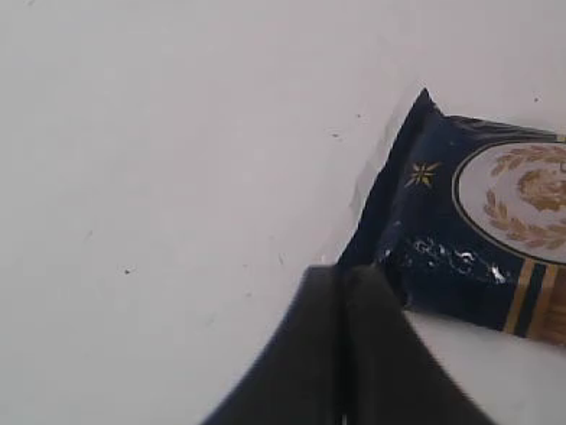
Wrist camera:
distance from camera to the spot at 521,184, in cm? 23.8 centimetres
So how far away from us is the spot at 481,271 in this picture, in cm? 22.9 centimetres
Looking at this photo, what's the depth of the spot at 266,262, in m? 0.284 metres
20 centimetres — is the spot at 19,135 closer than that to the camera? no
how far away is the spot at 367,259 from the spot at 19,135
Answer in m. 0.211 metres
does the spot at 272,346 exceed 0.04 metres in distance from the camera yes
